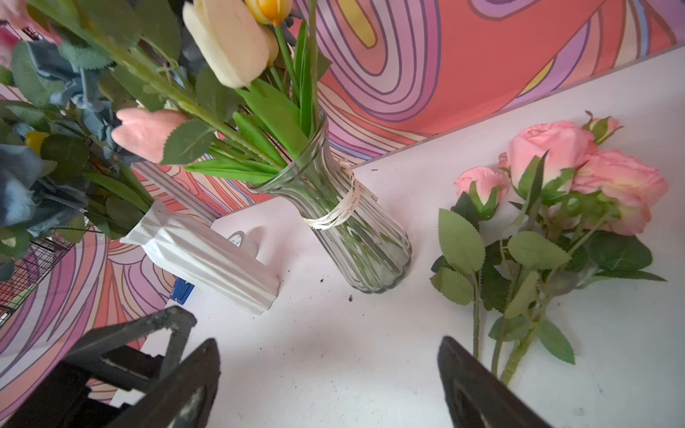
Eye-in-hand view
If I flick the white vase sideways toward whichever left-or-right border of the image is farthest, does it go right or left?
right
From the camera's view, which way should the gripper move to get away from the white vase: right or left?
right
